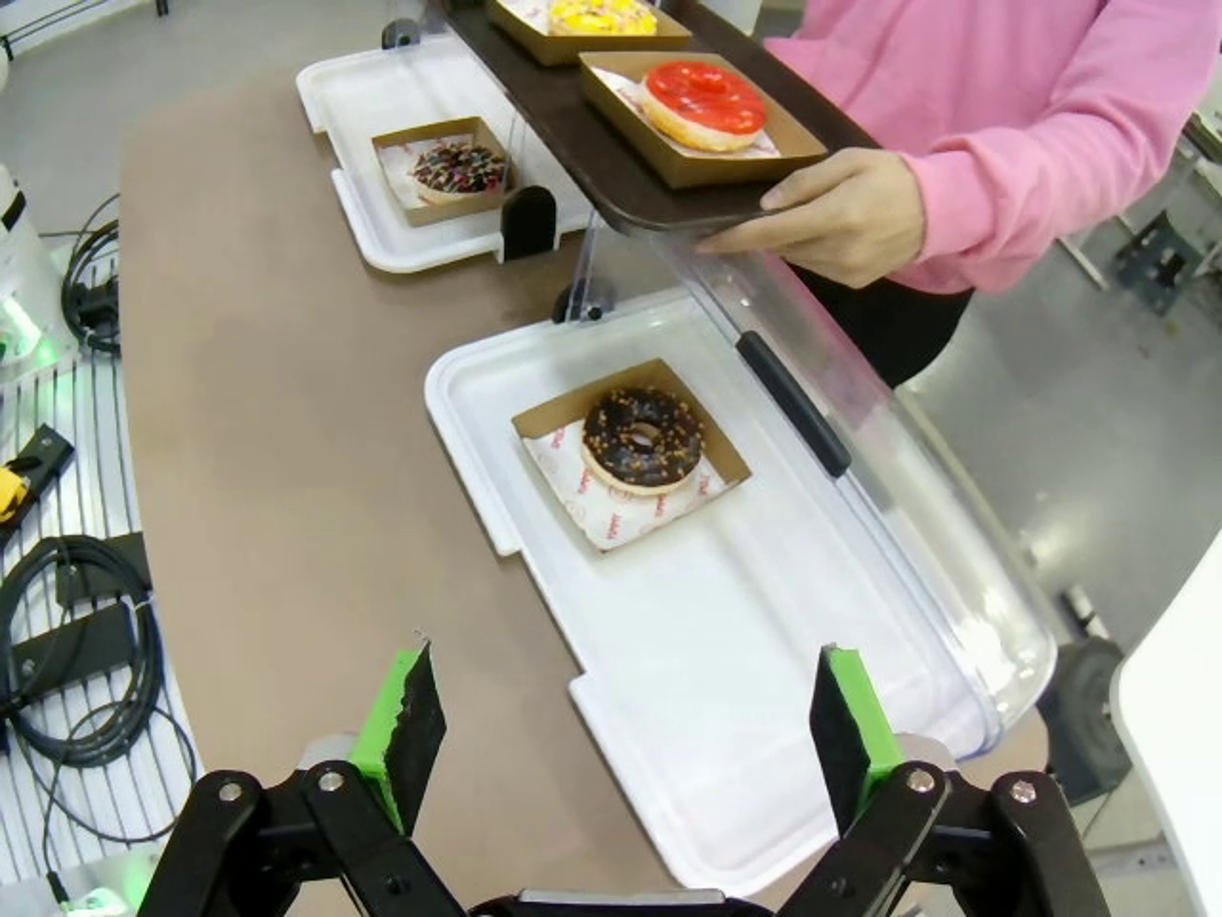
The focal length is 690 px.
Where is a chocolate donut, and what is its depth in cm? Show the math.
Position in the image: (642, 444)
Endpoints: (583, 441), (701, 441)
Span in the image = 701 - 583 = 118 px
Real span ≈ 9.1 cm
Distance from the camera = focal length · real span / span in the image = 690 · 9.1 / 118 = 53.2 cm
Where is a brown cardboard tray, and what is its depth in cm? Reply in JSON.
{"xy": [548, 48], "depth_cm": 44.4}
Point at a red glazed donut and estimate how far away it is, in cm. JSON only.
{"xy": [697, 104], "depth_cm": 38.3}
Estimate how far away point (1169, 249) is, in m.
2.439
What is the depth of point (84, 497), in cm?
59.6
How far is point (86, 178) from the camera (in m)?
1.709
